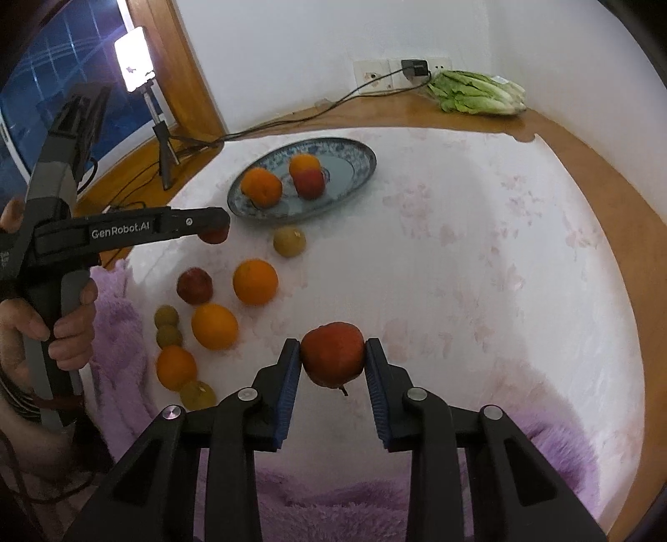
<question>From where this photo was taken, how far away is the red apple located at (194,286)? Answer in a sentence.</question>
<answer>The red apple located at (194,286) appears at a camera distance of 19.3 cm.</answer>
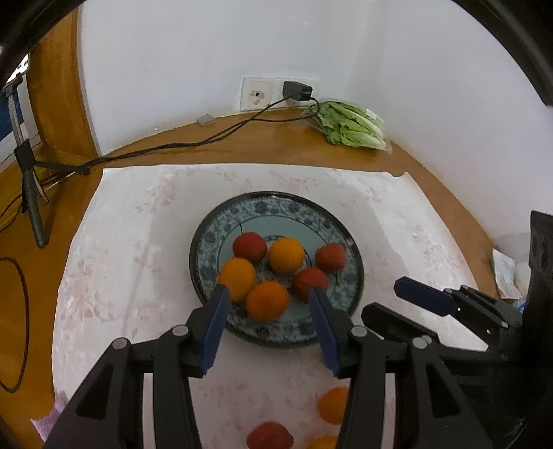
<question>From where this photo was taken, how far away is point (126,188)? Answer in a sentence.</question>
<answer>Point (126,188) appears at a camera distance of 24.8 cm.</answer>
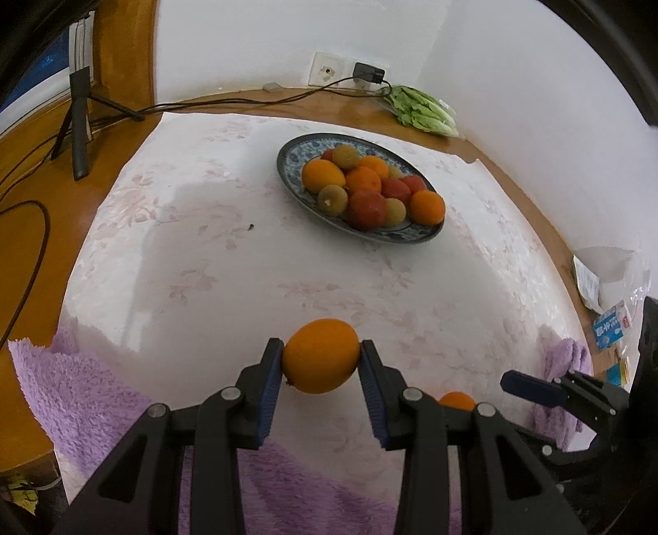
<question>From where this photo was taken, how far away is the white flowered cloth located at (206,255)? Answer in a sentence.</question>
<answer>The white flowered cloth located at (206,255) appears at a camera distance of 16.1 cm.</answer>
